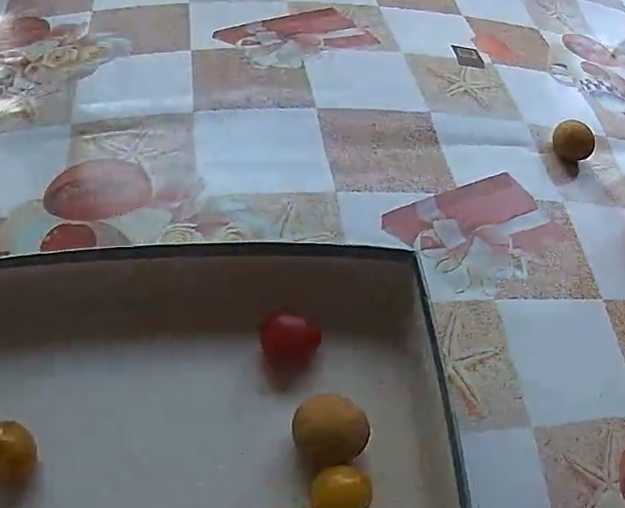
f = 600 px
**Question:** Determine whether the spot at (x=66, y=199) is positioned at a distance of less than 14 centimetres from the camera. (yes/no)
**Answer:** No.

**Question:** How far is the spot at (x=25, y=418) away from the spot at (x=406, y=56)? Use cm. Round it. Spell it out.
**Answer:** Thirty-one centimetres.

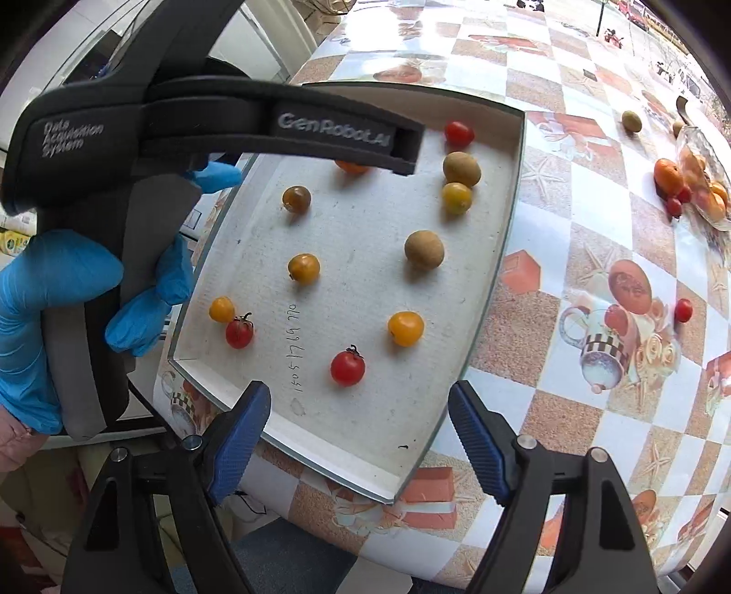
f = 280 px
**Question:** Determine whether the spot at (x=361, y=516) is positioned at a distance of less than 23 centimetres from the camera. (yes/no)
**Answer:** Yes.

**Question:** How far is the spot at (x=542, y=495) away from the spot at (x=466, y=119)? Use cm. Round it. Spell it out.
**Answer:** Twenty-five centimetres.

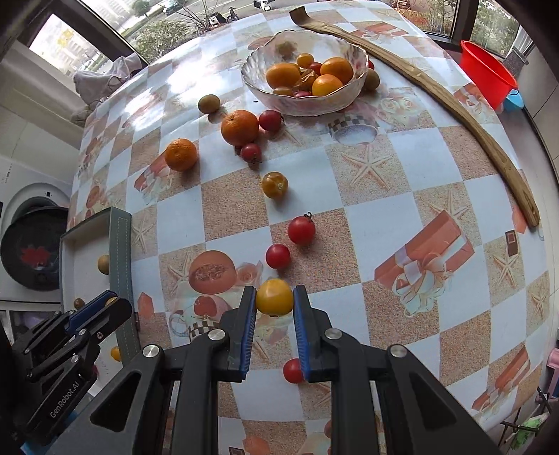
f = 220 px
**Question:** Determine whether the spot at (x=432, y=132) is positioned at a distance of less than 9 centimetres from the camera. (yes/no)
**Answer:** No.

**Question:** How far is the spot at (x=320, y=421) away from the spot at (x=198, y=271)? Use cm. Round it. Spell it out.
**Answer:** Nineteen centimetres.

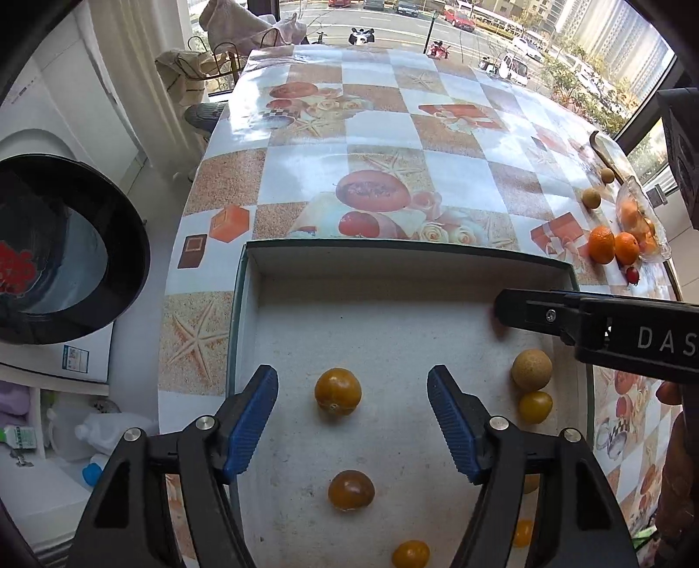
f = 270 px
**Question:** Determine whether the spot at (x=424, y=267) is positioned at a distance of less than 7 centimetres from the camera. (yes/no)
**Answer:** No.

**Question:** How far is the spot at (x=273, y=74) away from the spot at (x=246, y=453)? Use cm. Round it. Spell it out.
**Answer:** Thirty-seven centimetres.

